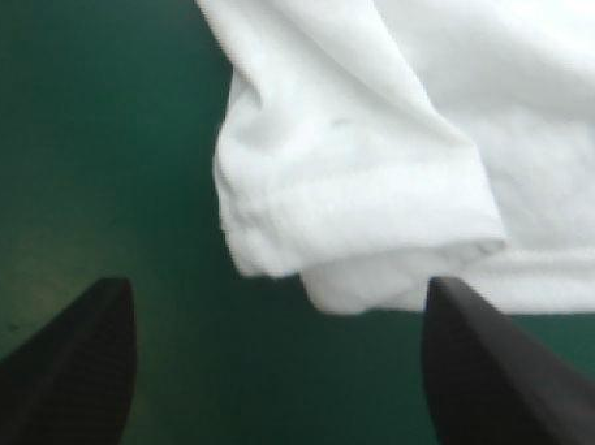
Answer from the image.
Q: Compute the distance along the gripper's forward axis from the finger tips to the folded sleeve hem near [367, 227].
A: approximately 38 millimetres
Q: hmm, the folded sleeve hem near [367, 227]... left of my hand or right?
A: right
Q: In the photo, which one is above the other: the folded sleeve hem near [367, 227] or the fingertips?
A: the folded sleeve hem near [367, 227]
